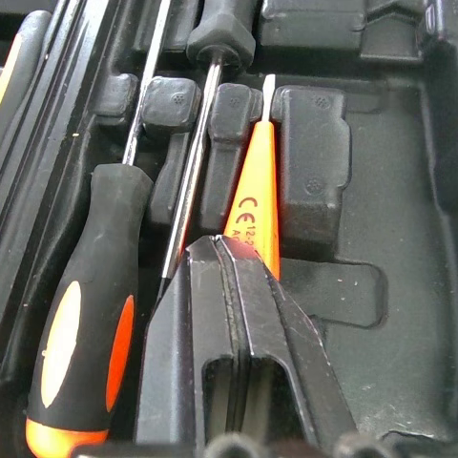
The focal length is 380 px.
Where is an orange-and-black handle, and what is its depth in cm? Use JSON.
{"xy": [87, 324], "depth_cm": 9.8}
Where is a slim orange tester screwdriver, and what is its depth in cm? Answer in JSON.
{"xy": [259, 186], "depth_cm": 10.9}
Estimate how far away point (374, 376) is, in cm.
10.7
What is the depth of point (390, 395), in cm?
10.4
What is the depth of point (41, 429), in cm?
9.2
